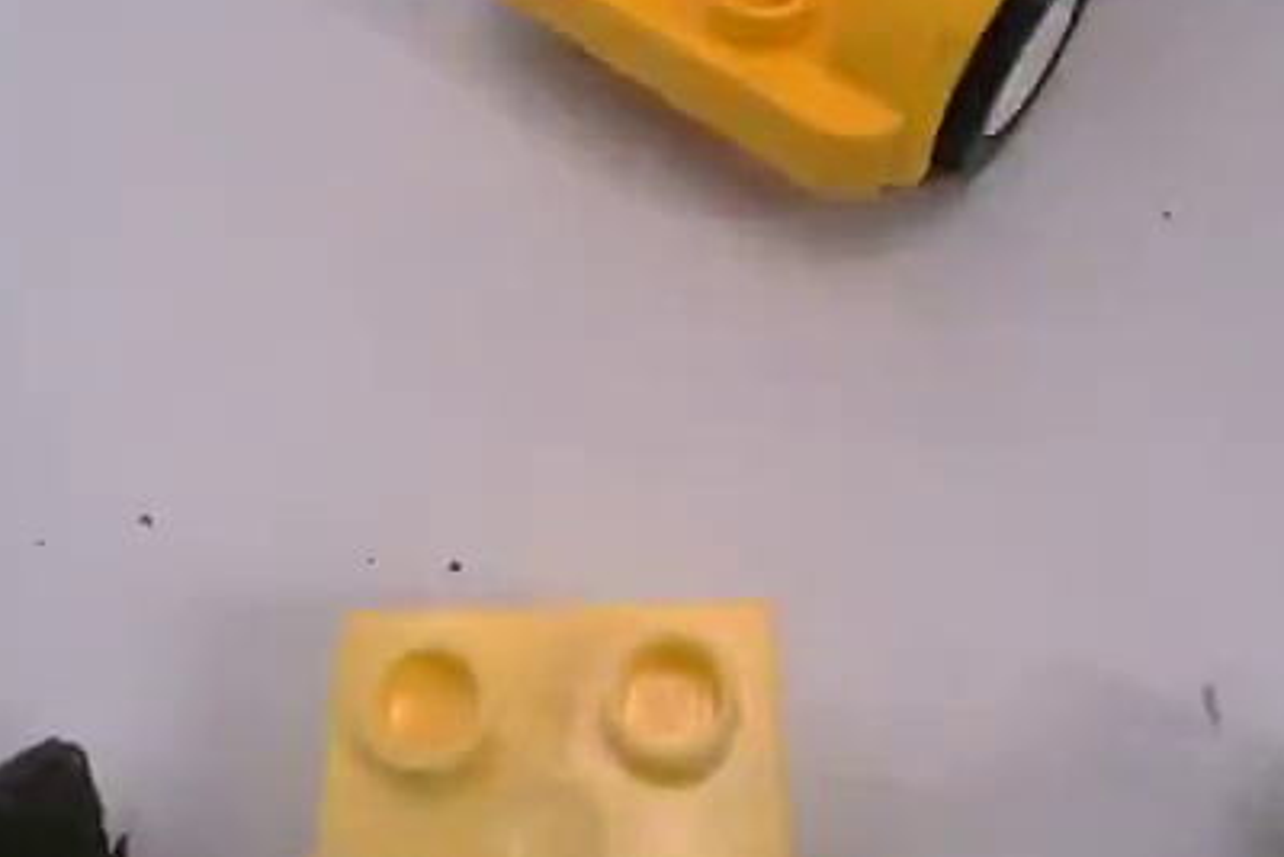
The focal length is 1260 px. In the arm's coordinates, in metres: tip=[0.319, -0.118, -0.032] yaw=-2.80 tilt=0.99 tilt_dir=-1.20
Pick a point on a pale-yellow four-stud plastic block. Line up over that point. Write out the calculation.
Pale-yellow four-stud plastic block: at (550, 826)
Spot straight below the gripper: (721, 807)
Gap right in the image: about -0.010 m
Gap up in the image: about -0.004 m
Image right, in the arm's axes = (cos(yaw), sin(yaw)) = (cos(-2.80), sin(-2.80)) = (-0.942, -0.335)
Image up, in the arm's axes = (-sin(yaw), cos(yaw)) = (0.335, -0.942)
Move = gap right * image right + gap up * image up = -0.010 * (-0.942, -0.335) + (-0.004) * (0.335, -0.942) = (0.008, 0.007) m
Goal = tip + move = (0.319, -0.118) + (0.008, 0.007) = (0.327, -0.111) m
Distance to move = sqrt(0.008^2 + 0.007^2) = 0.011 m
Lined up to begin with (within 0.02 m)? 0.011 < 0.02, so yes
